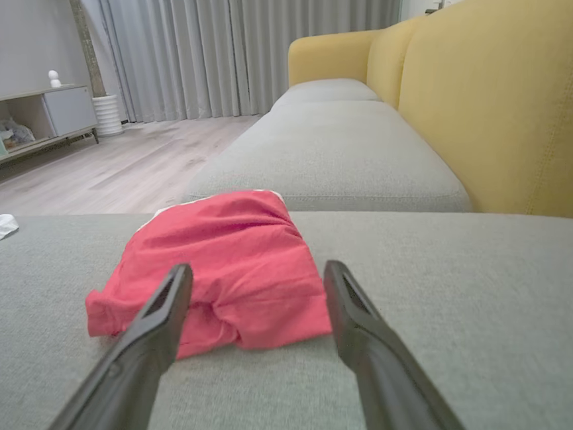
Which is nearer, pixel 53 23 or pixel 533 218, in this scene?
pixel 533 218

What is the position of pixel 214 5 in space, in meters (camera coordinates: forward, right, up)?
(3.311, -0.708, 2.051)

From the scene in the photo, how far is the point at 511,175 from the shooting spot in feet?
1.87

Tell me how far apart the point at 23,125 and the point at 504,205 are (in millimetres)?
3017

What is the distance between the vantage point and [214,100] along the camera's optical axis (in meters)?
3.66

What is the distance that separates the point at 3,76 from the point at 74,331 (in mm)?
3048

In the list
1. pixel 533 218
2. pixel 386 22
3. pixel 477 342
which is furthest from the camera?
pixel 386 22

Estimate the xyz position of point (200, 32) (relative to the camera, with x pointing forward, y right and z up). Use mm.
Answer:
(3415, -884, 1856)

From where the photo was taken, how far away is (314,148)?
2.451 ft

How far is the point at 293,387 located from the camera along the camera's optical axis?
0.19 metres

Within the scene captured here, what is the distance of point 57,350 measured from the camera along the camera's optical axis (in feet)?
0.70

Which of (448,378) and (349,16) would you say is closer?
(448,378)

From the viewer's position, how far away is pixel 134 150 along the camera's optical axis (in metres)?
2.52

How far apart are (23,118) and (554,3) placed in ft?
9.93

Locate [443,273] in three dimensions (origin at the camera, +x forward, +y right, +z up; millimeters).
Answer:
(292, 135, -51)

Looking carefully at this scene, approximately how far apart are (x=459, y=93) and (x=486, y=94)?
14.9 cm

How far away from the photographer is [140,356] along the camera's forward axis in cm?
6.7

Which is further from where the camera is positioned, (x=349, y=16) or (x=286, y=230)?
(x=349, y=16)

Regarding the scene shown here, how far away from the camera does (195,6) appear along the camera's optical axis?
3330mm

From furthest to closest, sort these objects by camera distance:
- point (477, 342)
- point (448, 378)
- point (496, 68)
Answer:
point (496, 68) > point (477, 342) > point (448, 378)

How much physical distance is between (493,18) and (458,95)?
16.4cm

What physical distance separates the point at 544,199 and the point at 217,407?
1.880 feet

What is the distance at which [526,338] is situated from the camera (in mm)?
225
